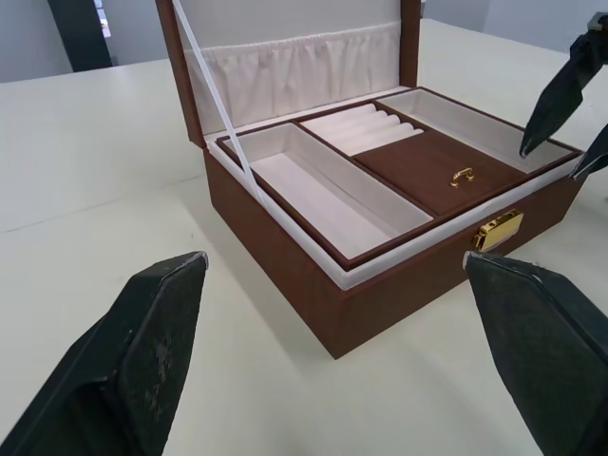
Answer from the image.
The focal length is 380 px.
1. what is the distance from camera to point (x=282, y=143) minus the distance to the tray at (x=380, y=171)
6.6cm farther.
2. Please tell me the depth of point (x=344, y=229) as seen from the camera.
It's 24.0cm away.
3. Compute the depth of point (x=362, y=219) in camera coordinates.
24.7cm or so.
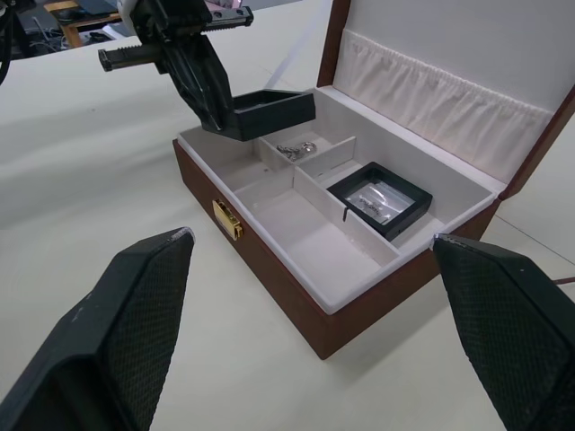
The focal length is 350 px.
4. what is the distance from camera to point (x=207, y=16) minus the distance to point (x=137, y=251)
16.8cm farther.
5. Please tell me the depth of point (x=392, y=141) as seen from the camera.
It's 32.5cm away.
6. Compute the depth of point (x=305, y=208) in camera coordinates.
31.6cm or so.
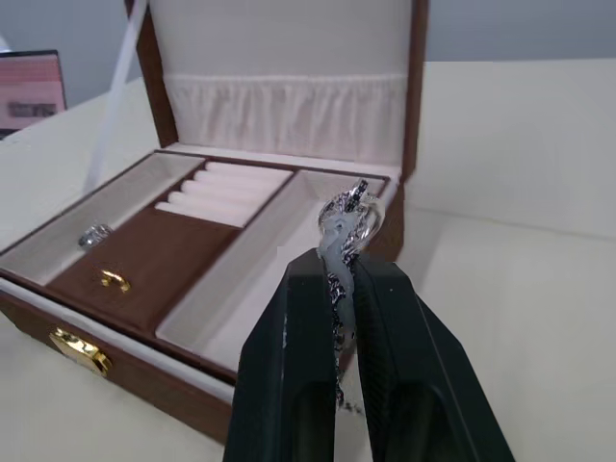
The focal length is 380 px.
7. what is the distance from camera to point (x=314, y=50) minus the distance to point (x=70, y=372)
3.4cm farther.
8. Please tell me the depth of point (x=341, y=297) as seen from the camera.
It's 8.4cm away.
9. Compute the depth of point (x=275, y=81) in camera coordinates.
28.4cm or so.
